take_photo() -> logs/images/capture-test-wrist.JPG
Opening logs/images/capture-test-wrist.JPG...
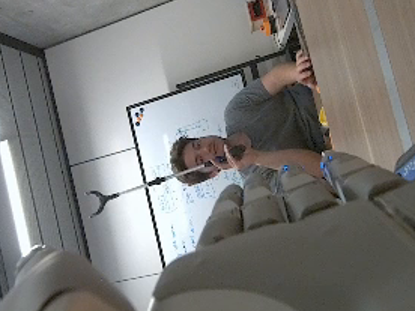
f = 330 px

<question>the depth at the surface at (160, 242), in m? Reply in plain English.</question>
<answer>Close to 2.10m.</answer>
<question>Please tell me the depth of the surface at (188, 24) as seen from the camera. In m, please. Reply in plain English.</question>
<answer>Approximately 2.19m.</answer>
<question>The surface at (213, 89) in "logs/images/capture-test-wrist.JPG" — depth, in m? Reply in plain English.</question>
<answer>It's about 1.99m away.</answer>
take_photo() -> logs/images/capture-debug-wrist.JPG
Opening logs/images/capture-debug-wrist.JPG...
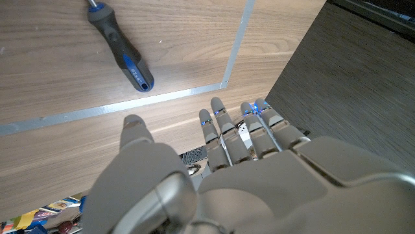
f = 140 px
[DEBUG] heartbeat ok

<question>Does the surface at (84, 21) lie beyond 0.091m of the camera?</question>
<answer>yes</answer>
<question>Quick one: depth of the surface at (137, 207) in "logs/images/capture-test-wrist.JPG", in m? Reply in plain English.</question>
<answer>Depth: 2.24m.</answer>
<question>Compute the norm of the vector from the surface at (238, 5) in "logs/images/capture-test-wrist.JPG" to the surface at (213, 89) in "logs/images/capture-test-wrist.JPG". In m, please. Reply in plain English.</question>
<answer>About 0.58m, straight-line.</answer>
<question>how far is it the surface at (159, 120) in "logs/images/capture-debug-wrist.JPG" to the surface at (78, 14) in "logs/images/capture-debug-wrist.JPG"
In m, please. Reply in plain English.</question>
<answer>0.19m</answer>
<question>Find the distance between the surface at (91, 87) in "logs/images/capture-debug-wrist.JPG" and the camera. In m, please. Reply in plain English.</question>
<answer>0.21m.</answer>
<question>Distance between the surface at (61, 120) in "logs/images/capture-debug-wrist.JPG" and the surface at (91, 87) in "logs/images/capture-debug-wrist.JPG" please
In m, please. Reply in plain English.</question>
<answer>Close to 0.07m.</answer>
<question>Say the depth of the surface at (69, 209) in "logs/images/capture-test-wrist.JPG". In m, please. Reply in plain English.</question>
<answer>Roughly 2.20m from the viewpoint.</answer>
